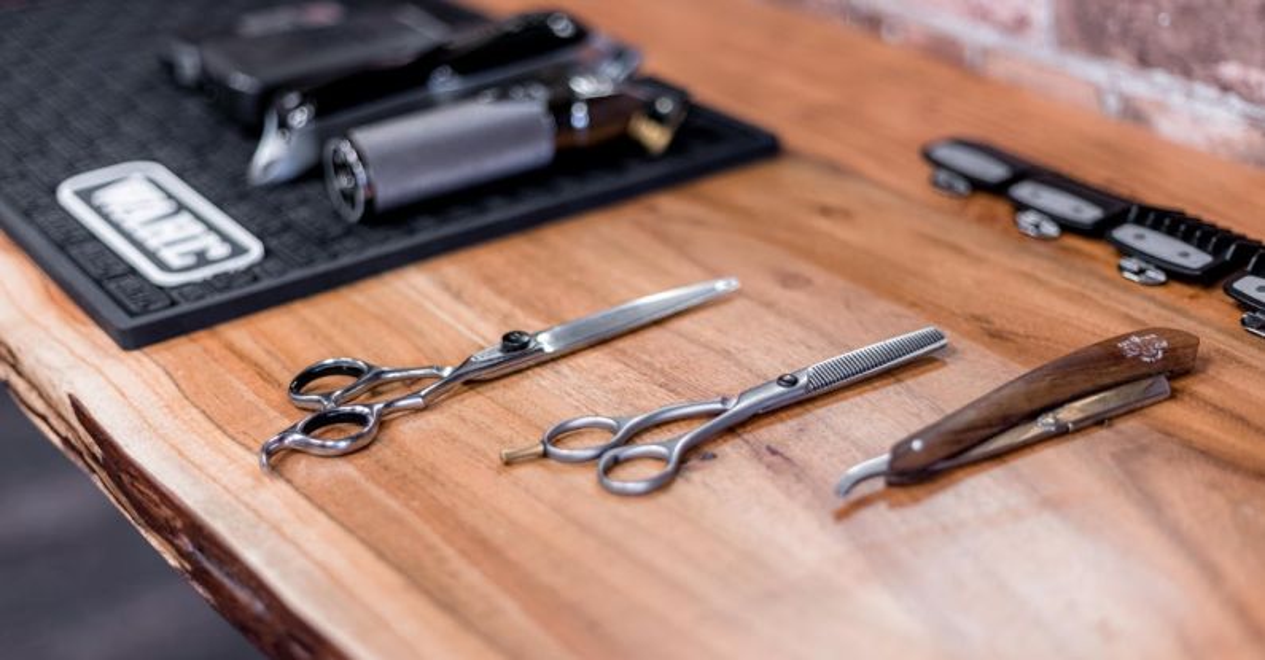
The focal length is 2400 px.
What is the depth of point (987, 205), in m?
0.97
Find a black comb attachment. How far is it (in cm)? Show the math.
Pixel: (1063, 205)
Edges: (1006, 196), (1128, 212)
Apparent span = sqrt((1128 - 1006)**2 + (212 - 196)**2) = 123 px
Physical span ~ 4.9 cm
Distance = focal length * physical span / apparent span = 2400 * 4.9 / 123 = 95.6 cm
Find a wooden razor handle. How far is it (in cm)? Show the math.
Pixel: (1047, 395)
Edges: (891, 458), (1191, 334)
Apparent span = sqrt((1191 - 891)**2 + (458 - 334)**2) = 325 px
Physical span ~ 10.9 cm
Distance = focal length * physical span / apparent span = 2400 * 10.9 / 325 = 80.5 cm
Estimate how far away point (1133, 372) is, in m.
0.82
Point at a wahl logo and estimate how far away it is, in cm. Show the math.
Pixel: (158, 223)
Edges: (64, 182), (253, 263)
Apparent span = sqrt((253 - 64)**2 + (263 - 182)**2) = 206 px
Physical span ~ 8.1 cm
Distance = focal length * physical span / apparent span = 2400 * 8.1 / 206 = 94.4 cm
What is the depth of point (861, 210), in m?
0.98
